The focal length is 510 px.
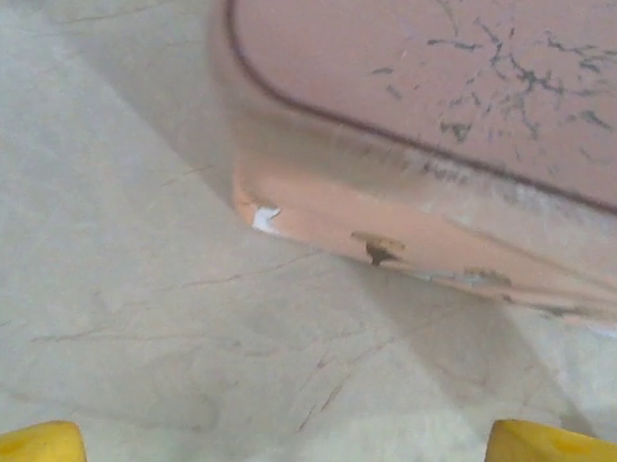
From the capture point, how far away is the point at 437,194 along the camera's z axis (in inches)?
3.09

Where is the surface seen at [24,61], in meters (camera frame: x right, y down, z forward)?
(-0.087, -0.052, 0.153)

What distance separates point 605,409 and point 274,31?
0.153 metres

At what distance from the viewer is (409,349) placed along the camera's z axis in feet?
0.503

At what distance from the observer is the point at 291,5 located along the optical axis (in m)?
0.075

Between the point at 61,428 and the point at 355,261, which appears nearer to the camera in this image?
the point at 61,428

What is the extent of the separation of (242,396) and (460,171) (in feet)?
0.323

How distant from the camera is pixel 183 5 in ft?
0.539

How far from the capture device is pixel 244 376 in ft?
0.475

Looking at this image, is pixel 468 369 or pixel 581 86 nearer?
pixel 581 86

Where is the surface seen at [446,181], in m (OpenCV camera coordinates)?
(0.020, -0.007, 0.074)

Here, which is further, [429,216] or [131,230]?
[131,230]

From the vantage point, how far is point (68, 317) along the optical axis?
0.462 ft

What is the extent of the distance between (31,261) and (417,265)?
10.9 cm

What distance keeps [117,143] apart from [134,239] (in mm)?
30

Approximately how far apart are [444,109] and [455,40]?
0.011 metres

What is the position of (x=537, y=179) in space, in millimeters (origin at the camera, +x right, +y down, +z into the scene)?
(32, -7, 74)

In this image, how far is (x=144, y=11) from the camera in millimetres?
162

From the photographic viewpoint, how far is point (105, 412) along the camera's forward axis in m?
0.137

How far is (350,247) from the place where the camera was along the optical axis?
0.459ft

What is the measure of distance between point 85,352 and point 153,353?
1.9cm
